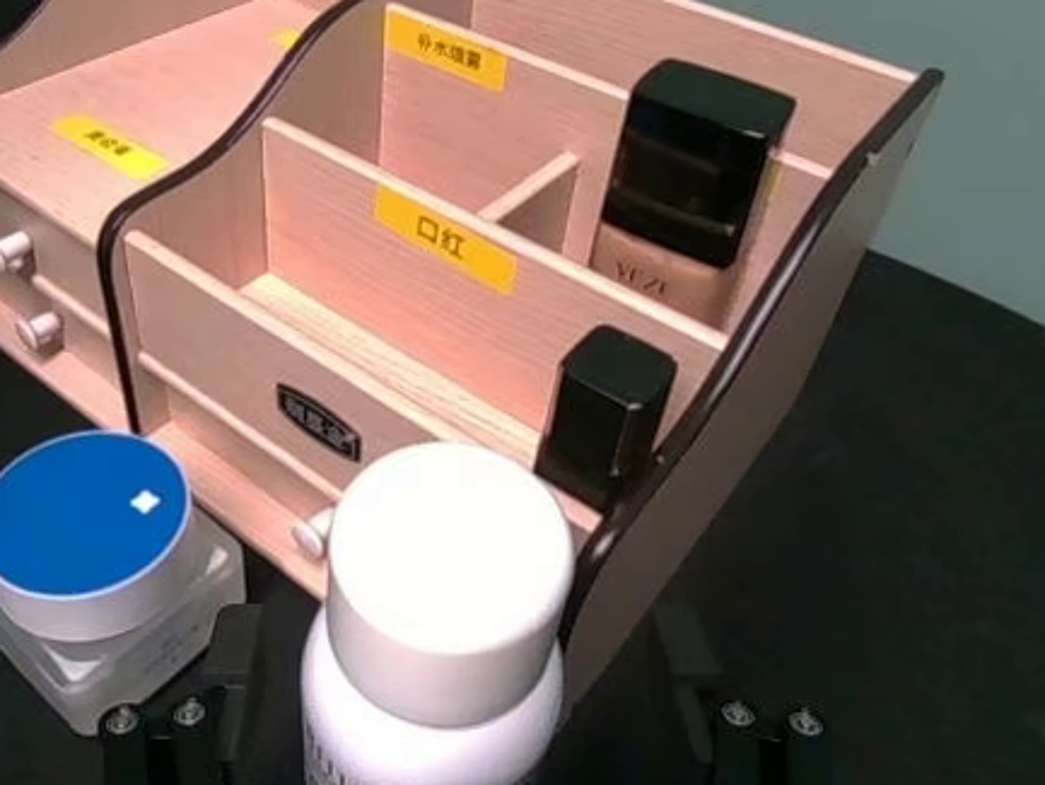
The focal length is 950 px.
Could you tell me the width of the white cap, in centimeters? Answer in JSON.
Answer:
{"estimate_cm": 3.3}
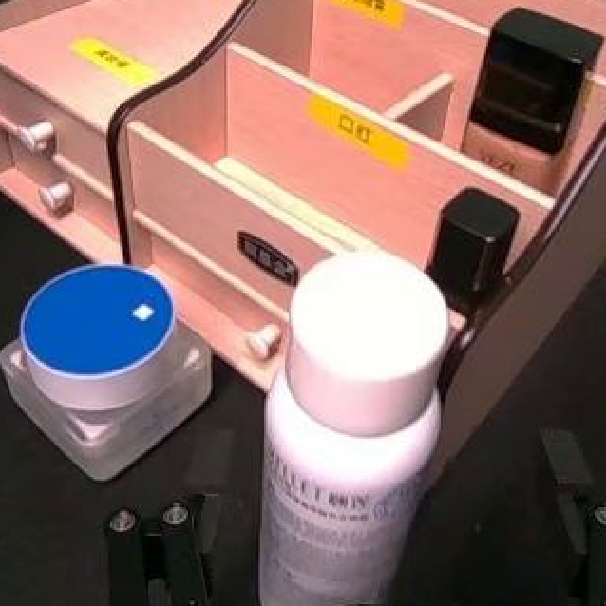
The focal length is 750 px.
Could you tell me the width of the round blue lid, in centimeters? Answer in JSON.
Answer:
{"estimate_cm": 5.3}
